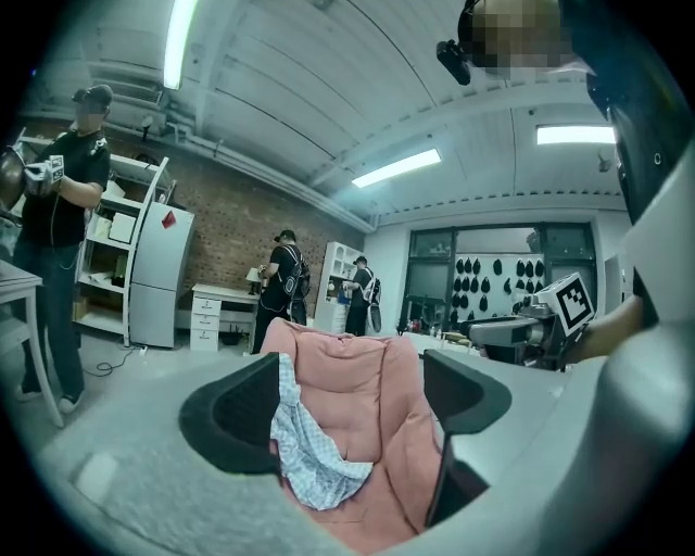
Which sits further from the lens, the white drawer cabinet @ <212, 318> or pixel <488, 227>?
Pixel <488, 227>.

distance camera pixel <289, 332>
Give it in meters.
About 0.60 m.

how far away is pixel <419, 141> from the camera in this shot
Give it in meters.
About 1.54 m.

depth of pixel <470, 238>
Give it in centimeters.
About 262 cm.

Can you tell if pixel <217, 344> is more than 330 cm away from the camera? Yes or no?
No.

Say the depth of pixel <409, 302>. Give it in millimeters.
About 3233 mm.

